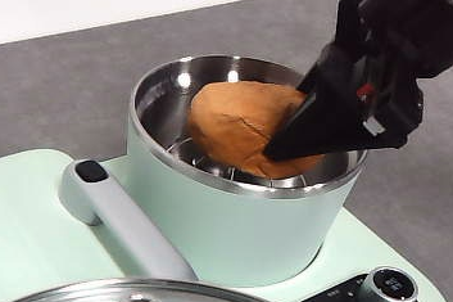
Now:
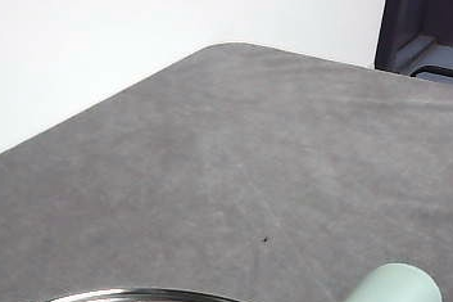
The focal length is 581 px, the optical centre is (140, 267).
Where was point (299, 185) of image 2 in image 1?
hidden
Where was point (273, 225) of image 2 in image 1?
hidden
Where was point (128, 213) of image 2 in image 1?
hidden
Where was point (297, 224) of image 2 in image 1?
hidden
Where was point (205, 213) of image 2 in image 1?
hidden
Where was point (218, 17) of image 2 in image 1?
out of view
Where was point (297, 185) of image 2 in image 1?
hidden
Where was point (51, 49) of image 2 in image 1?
out of view
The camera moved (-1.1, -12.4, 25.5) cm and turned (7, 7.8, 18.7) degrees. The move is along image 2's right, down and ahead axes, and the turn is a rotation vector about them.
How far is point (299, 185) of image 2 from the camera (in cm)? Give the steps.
Same point in image 1: hidden, so can't triangulate
Estimated depth ≈ 50.9 cm
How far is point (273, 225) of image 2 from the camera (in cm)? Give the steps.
Same point in image 1: hidden, so can't triangulate
Estimated depth ≈ 46.7 cm
